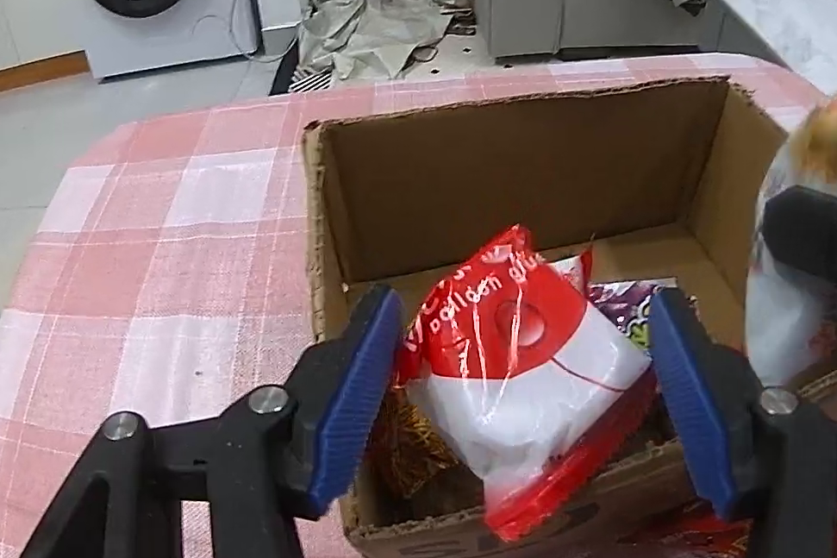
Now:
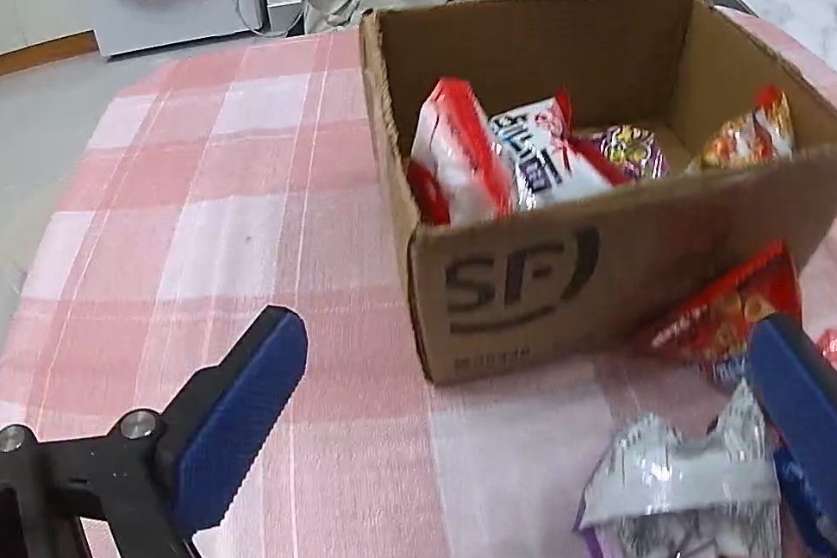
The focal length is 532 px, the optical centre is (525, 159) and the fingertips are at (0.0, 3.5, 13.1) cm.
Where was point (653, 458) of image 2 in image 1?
out of view
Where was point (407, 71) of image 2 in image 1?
[366, 191]
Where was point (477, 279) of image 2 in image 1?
[442, 548]
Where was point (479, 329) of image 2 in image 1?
out of view
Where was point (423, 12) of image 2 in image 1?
[386, 120]
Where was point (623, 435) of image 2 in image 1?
out of view
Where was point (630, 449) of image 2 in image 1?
out of view
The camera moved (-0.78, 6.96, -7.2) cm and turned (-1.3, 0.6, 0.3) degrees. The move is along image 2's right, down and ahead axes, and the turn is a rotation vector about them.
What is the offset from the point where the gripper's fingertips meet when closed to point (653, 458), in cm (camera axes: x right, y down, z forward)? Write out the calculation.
Same point in image 1: out of view, so can't triangulate
Depth by eye ≈ 18.8 cm
Right of the camera ≈ 5.2 cm
Down from the camera ≈ 12.3 cm
From the fingertips = (right, down, depth) - fingertips = (5.2, 12.3, 18.8) - (0.0, 3.5, 13.1) = (5.2, 8.8, 5.7) cm
Between the fingers? no
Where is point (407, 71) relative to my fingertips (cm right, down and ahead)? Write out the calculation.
Same point in image 1: (366, 191)
Lens distortion: small
With the camera's turn undone = (366, 191) rotated by (1.3, -0.6, -0.3) degrees = (360, 180)
Shift in y = 180 - 71 = 109 px
Pixels from centre = 180 - 159 = 21 px
Depth = (focal length × move down - pixels from centre × move ahead) / shift = (532 × 6.96 - 21 × (-7.2)) / 109 = (3702.72 - (-151.2)) / 109 = 3853.92 / 109 = 35.4 cm
Right of the camera ≈ -8.1 cm
Down from the camera ≈ -6.0 cm
From the fingertips = (right, down, depth) - fingertips = (-8.1, -6.0, 35.4) - (0.0, 3.5, 13.1) = (-8.1, -9.5, 22.3) cm
Between the fingers? no
